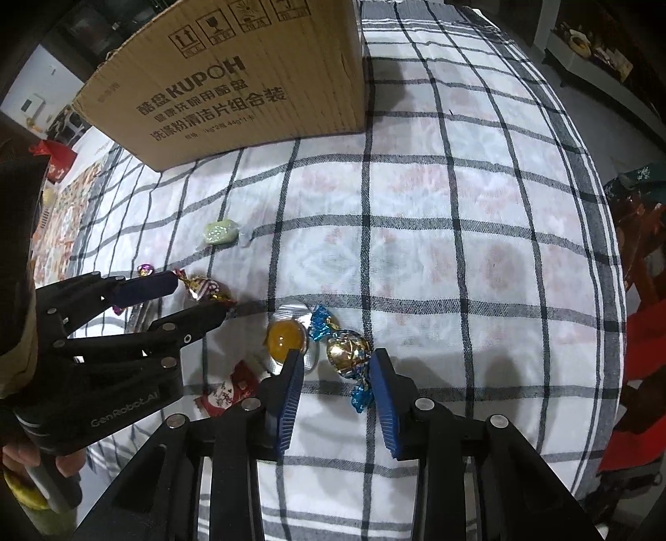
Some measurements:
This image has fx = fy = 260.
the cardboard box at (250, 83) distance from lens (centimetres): 12
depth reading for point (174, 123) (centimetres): 15
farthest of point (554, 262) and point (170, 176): point (170, 176)
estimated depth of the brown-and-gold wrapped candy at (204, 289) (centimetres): 16
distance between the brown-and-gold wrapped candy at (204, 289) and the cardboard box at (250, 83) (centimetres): 15
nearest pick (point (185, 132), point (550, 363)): point (550, 363)
